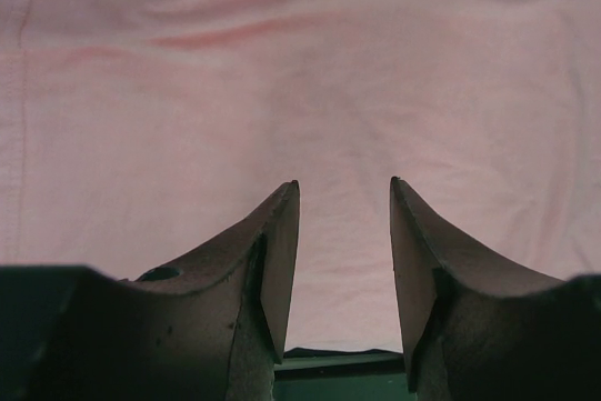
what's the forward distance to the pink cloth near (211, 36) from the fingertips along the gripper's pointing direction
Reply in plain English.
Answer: Measured along the approach axis, the fingertips are short of the pink cloth near (211, 36) by 10.7 centimetres.
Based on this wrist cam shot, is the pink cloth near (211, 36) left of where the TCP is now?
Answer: yes
